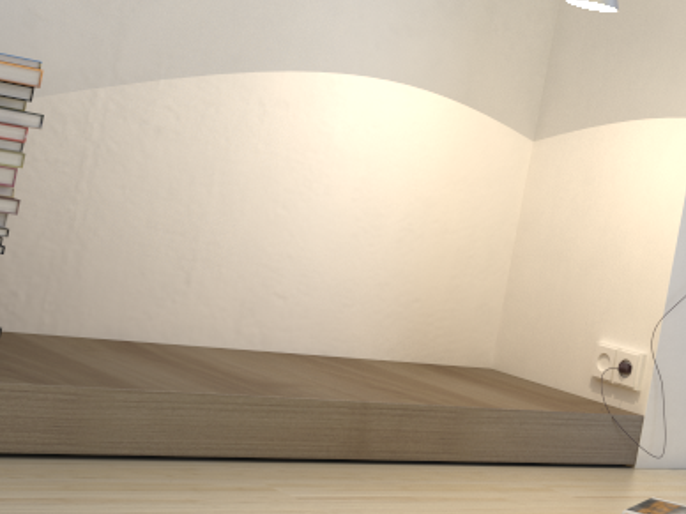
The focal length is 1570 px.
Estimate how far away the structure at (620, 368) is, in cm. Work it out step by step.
Edges: (594, 357), (646, 371)
Actual size ≈ 16.6 cm
Size in the image = √((646 - 594)² + (371 - 357)²) = 54 px
Distance from the camera = focal length × actual size / size in the image = 1570 × 16.6 / 54 = 482.6 cm
